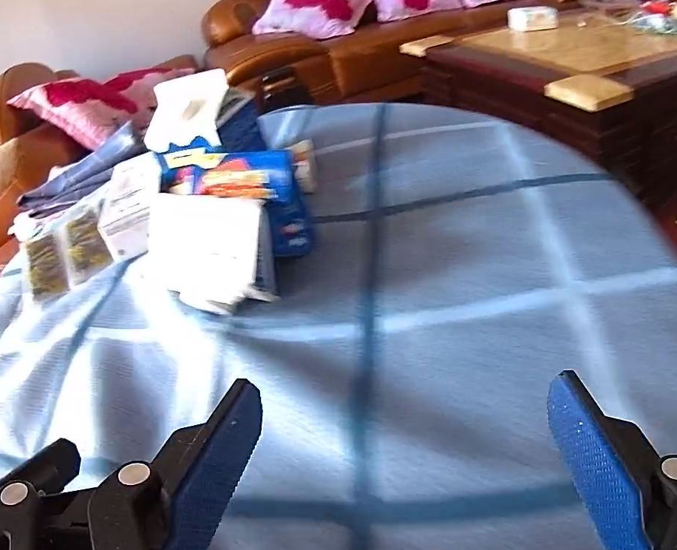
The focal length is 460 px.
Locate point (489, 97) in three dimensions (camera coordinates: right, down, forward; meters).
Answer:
(0.396, -0.479, 1.112)

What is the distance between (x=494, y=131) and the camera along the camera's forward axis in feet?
1.144

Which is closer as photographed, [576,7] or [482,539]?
[482,539]

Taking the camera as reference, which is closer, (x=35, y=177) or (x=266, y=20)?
(x=35, y=177)

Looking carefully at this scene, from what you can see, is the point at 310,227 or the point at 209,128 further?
the point at 209,128

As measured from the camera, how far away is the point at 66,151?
4.279 ft

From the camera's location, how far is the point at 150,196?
1.133ft

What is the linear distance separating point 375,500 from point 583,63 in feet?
3.810

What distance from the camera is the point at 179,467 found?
8.1 centimetres

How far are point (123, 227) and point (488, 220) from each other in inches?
10.65

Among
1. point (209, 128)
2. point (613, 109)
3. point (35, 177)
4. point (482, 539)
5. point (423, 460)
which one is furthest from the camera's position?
point (35, 177)

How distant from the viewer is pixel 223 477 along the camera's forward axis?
9.2cm

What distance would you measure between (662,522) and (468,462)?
0.106 meters

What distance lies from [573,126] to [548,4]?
1579mm

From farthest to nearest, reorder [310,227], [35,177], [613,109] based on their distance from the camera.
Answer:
[35,177], [613,109], [310,227]

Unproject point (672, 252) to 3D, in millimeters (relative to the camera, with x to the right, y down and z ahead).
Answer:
(181, -11, 201)

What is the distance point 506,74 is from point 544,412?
3.454 feet

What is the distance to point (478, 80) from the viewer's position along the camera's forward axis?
3.649 feet

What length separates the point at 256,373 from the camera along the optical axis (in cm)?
22.3

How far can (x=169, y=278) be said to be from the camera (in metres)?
0.253

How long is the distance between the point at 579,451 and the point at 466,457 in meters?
0.078

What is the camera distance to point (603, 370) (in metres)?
0.166

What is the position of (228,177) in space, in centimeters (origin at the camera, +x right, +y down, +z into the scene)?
(-6.7, -5.7, 26.4)
